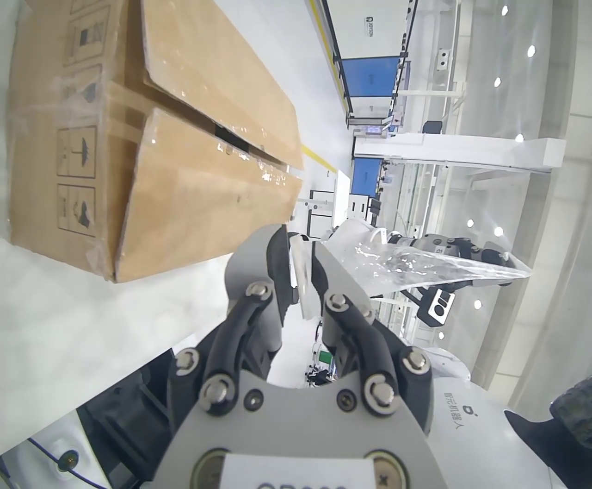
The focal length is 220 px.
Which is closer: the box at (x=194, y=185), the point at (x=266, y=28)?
box at (x=194, y=185)
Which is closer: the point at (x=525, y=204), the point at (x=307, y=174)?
point at (x=307, y=174)
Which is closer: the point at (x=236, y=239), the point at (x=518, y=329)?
point at (x=236, y=239)
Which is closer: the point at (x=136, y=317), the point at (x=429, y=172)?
point at (x=136, y=317)
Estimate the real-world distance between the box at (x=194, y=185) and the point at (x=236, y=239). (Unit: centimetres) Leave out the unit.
11
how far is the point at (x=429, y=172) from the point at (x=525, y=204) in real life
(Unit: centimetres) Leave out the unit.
257
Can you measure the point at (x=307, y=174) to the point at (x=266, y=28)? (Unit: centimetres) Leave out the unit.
164
